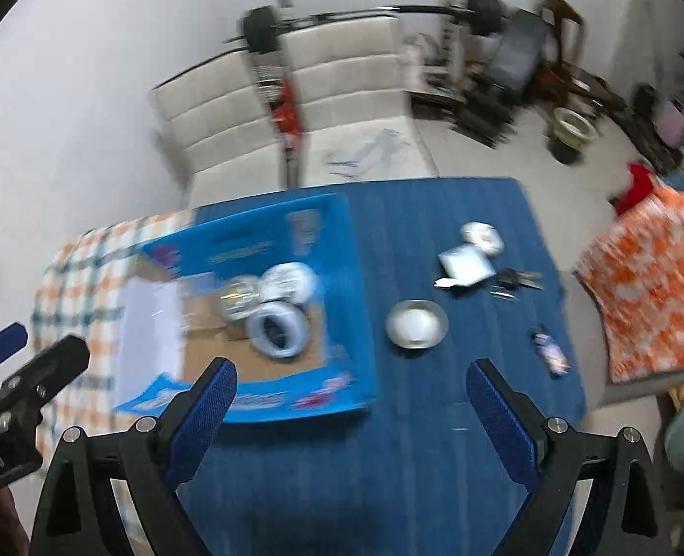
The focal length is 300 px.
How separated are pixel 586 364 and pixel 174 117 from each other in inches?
60.41

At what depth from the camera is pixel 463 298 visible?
0.396 meters

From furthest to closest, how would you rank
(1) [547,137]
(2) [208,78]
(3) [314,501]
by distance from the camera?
(1) [547,137] > (2) [208,78] > (3) [314,501]

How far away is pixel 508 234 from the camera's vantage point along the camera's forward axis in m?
0.423

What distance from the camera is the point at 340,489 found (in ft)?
1.034

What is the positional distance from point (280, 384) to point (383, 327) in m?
0.155

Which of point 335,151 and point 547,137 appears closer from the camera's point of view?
point 335,151

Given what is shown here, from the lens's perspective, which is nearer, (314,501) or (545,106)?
(314,501)

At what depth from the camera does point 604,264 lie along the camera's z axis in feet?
1.801

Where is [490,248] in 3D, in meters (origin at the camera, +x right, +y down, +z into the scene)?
(0.217, -0.044, 0.400)

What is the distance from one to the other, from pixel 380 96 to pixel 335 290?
2.929ft

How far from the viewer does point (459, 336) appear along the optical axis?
376 millimetres

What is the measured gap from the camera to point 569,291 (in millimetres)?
638

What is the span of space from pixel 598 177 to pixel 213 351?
6.847ft

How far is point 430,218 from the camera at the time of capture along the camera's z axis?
454 millimetres

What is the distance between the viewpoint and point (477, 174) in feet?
4.509

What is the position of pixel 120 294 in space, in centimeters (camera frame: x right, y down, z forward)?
(-46.4, 3.5, 50.2)

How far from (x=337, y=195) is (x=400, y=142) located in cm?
72.5

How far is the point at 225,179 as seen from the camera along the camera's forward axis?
1.032 meters

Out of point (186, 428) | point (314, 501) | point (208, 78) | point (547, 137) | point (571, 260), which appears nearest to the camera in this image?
point (186, 428)

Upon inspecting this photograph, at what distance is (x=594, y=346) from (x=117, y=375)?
1.005m

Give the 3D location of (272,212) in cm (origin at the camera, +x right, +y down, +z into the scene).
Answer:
(-9.1, -8.5, 37.7)

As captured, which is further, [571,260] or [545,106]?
[545,106]
